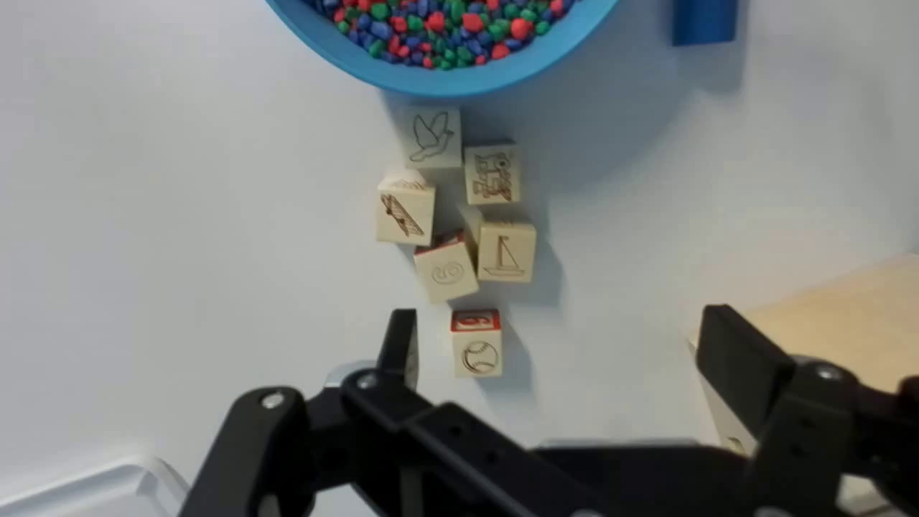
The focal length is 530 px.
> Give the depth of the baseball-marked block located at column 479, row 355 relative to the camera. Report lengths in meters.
0.309 meters
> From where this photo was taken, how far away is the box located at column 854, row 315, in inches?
12.7 inches
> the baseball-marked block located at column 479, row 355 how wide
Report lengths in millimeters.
29 millimeters
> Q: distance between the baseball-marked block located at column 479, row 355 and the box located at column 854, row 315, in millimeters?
230 millimeters
